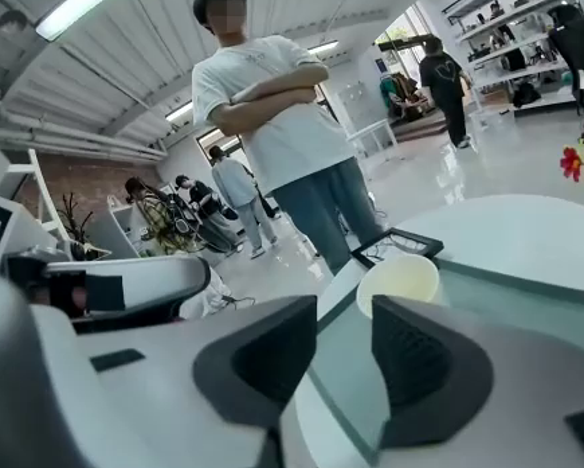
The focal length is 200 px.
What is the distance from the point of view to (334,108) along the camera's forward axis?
3795 millimetres

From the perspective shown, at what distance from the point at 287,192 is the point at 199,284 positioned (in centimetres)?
54.9

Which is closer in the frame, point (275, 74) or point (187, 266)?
point (187, 266)

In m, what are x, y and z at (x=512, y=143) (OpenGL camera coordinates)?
(2.143, 0.817, -1.130)

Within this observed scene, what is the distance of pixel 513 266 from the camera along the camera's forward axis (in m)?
0.159

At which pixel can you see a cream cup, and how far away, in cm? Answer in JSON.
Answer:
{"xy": [399, 281], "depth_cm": 19.1}

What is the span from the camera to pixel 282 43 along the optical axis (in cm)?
52.5

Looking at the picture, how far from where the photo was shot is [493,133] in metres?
1.459

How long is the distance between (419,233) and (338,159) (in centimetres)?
36.9

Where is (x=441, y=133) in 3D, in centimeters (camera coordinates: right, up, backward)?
(247.8, 164.1, -254.0)

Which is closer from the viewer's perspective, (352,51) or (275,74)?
(275,74)

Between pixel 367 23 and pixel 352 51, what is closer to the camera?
pixel 367 23

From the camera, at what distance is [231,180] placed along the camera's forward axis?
244.6cm

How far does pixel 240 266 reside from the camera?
115.18 inches

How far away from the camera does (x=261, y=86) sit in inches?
20.22

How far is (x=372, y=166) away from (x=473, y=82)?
212.4 cm

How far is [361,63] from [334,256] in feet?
16.316

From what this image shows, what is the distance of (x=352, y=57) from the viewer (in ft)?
11.212

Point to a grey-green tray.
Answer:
(533, 311)
